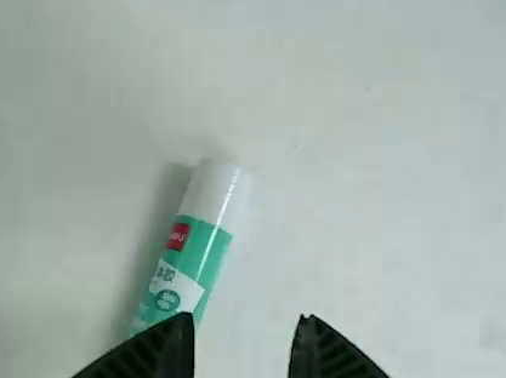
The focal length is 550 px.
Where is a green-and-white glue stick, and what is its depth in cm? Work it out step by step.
Position in the image: (209, 218)
Edges: (167, 242), (219, 264)
Span in the image = √((219 − 167)² + (264 − 242)²) = 56 px
Physical span ≈ 2.0 cm
Depth = focal length × physical span / span in the image = 550 × 2.0 / 56 = 19.6 cm
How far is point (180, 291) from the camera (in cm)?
19.0
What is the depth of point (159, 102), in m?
0.208
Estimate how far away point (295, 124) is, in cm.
22.0
